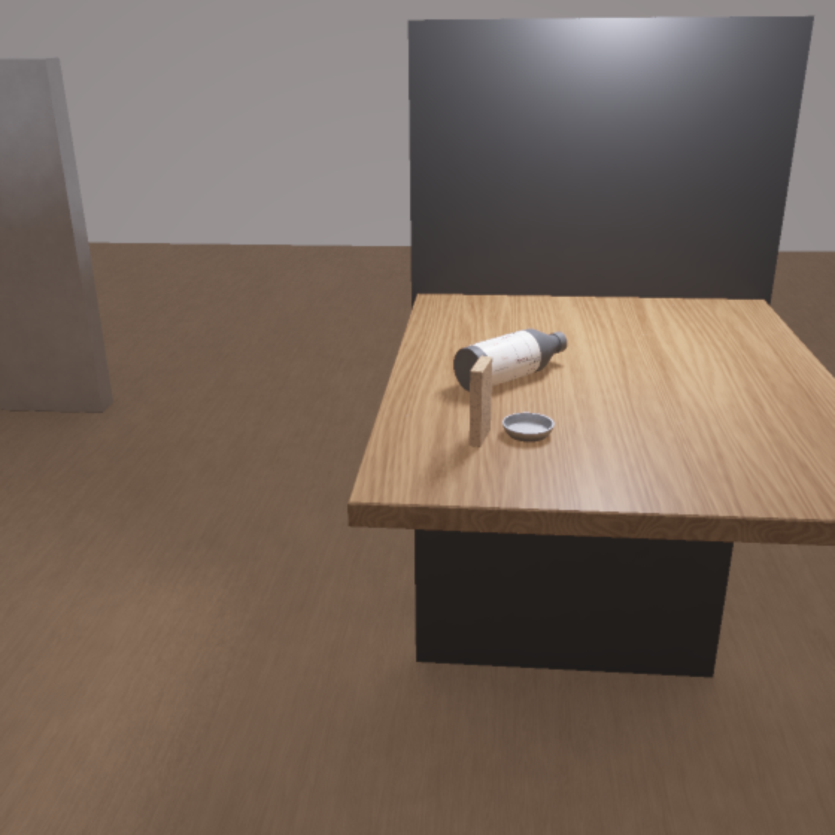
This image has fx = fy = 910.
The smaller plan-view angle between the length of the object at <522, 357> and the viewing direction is 51 deg.
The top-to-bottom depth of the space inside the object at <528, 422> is 11 mm.
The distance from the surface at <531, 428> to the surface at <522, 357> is 157 mm.
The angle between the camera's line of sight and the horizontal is 24 deg.
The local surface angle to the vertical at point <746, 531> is 0 deg.
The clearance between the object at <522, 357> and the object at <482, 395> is 97 mm.
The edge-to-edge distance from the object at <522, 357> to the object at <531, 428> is 92 mm.
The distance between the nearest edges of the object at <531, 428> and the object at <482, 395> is 15 mm.
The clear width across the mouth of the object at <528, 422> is 58 mm.
